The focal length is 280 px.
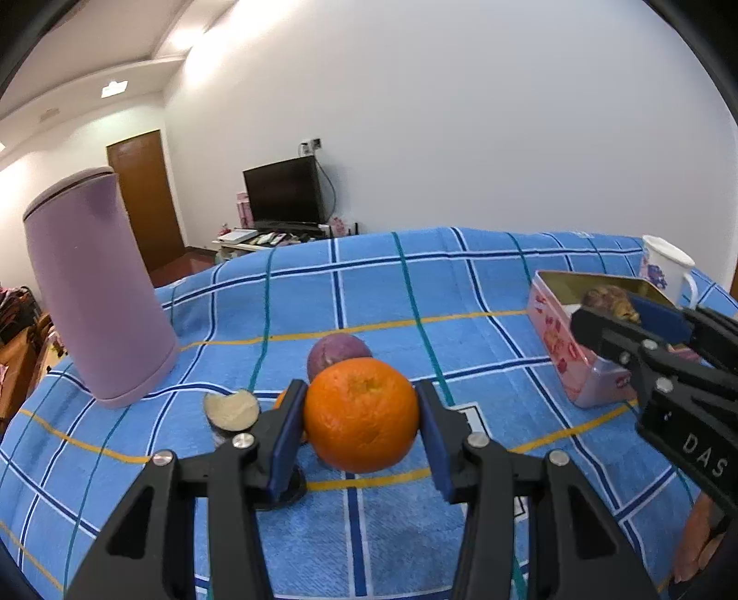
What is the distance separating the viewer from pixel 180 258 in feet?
11.75

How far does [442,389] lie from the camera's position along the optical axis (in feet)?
0.67

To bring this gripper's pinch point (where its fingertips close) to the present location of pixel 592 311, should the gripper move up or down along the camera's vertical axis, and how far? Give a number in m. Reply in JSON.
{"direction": "up", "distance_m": 0.037}

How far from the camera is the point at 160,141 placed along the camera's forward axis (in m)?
2.73

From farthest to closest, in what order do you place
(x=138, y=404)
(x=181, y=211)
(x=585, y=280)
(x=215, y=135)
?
1. (x=181, y=211)
2. (x=215, y=135)
3. (x=585, y=280)
4. (x=138, y=404)

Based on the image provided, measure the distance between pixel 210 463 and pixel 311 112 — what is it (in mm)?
1927

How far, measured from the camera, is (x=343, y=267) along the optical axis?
31.5 cm

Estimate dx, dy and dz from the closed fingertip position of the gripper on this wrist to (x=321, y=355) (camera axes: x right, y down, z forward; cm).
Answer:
(-2.7, -0.8, 5.7)

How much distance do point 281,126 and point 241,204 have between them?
779mm

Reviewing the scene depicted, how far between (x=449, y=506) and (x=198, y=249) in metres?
4.26

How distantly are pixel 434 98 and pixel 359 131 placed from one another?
0.48 m

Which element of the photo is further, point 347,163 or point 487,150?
point 347,163

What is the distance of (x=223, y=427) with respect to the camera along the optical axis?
14.7 cm

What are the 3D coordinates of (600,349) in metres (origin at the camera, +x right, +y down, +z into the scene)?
(0.105, 0.015, 0.090)

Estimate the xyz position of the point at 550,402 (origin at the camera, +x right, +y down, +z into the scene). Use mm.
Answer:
(145, 67, 174)

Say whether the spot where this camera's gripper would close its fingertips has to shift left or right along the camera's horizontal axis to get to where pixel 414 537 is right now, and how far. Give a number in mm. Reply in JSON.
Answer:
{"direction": "right", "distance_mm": 28}

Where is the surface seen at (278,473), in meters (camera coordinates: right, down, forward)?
(-0.024, 0.045, 0.069)

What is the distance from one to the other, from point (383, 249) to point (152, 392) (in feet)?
1.00

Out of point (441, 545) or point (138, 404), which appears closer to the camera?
point (441, 545)

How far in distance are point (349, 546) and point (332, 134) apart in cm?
181.4

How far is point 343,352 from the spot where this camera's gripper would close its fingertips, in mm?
58

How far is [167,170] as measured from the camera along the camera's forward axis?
3.02 m

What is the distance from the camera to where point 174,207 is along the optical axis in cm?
332.7

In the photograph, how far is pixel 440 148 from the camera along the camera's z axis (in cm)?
115.2

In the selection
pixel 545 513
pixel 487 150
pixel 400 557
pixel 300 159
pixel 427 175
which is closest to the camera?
pixel 545 513

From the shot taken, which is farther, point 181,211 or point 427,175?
point 181,211

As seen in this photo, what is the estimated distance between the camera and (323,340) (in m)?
0.20
